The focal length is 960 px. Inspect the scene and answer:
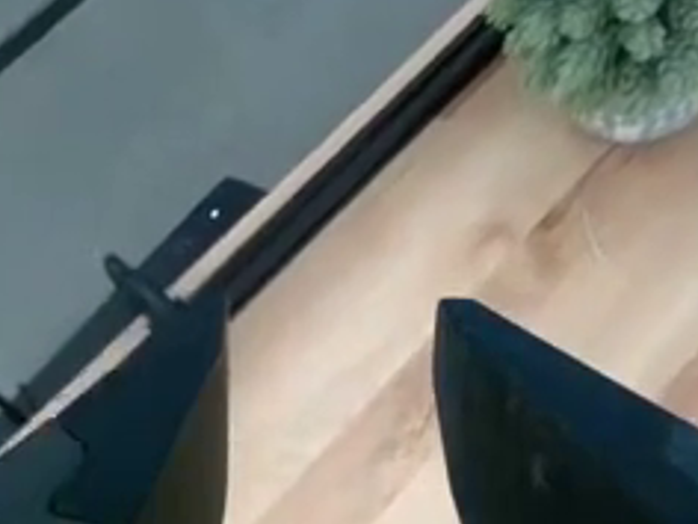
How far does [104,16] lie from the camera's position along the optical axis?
6.342 ft

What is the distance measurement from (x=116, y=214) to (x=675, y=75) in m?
1.34

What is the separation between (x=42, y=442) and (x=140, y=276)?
0.47m

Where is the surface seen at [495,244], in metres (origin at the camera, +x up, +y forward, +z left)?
(0.011, 0.537, -0.078)

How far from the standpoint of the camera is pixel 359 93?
1681 mm

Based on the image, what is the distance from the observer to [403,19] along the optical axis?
174.9 centimetres

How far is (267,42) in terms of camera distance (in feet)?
5.88

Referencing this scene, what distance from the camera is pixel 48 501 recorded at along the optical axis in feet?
0.20

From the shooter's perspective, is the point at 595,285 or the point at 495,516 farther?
the point at 595,285

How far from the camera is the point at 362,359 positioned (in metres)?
0.52

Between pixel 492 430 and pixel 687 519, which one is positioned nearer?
pixel 687 519

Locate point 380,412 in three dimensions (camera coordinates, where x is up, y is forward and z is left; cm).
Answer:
(-7.6, 50.3, -1.4)

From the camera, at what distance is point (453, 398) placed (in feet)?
0.34

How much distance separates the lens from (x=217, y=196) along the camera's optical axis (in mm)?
951

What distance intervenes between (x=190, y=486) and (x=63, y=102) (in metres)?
1.87

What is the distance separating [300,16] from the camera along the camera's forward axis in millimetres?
1809

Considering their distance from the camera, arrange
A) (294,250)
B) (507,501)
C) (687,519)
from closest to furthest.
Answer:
(687,519) < (507,501) < (294,250)

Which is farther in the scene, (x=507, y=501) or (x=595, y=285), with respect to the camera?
(x=595, y=285)

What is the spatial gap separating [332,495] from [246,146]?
1245 millimetres

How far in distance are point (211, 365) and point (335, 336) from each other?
0.44 metres

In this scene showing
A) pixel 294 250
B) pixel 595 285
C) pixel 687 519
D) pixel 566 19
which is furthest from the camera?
pixel 294 250

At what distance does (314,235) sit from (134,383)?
0.48 metres

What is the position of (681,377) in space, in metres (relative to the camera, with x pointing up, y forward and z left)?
(-0.054, 0.481, -0.157)
